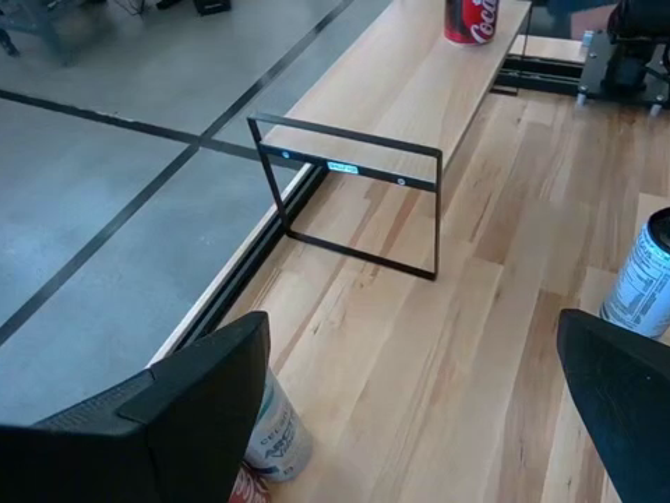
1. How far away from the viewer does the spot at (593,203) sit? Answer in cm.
It's about 54.8 cm away.
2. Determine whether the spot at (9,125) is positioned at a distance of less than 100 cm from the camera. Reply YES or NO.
NO
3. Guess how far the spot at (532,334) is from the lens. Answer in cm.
Around 44.9 cm.
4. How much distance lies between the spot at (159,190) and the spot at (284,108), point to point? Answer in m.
Around 0.751 m, point to point.
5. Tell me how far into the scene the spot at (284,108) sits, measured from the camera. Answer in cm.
That's 234.9 cm.
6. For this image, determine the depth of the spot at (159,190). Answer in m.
Its depth is about 2.051 m.
